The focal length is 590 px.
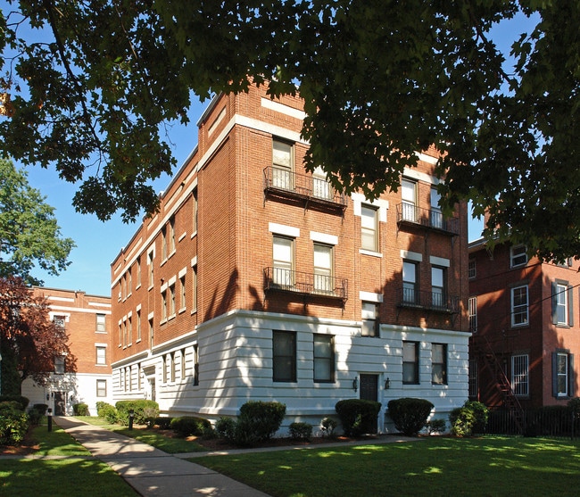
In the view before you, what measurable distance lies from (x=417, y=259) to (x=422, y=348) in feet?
12.8

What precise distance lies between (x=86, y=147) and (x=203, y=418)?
42.3 ft

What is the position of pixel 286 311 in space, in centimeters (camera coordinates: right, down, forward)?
(-11, 232, 2172)

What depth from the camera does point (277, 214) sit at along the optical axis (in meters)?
22.3

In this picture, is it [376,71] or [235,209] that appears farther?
[235,209]

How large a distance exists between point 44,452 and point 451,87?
46.6 ft

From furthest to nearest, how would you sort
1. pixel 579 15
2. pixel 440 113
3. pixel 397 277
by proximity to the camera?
1. pixel 397 277
2. pixel 440 113
3. pixel 579 15

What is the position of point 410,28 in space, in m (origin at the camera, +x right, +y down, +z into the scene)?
(1.69, -3.07, 8.32)

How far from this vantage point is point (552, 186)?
10586 millimetres

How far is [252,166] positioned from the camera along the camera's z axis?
2198 cm

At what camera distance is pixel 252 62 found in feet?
25.6

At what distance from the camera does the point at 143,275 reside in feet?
126

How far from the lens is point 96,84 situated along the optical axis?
1112 centimetres

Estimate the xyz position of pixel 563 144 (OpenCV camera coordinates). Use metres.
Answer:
(4.44, -1.68, 9.66)

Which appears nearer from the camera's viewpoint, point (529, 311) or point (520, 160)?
point (520, 160)

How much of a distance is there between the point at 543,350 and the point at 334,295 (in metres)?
14.4

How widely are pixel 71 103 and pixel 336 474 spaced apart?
31.0 feet

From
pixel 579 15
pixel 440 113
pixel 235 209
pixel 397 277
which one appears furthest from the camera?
pixel 397 277

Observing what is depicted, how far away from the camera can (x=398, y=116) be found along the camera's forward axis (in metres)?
9.69

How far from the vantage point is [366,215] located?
25359 mm

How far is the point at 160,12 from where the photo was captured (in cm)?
734

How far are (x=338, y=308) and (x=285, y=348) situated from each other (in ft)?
9.34

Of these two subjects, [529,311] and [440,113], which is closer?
[440,113]
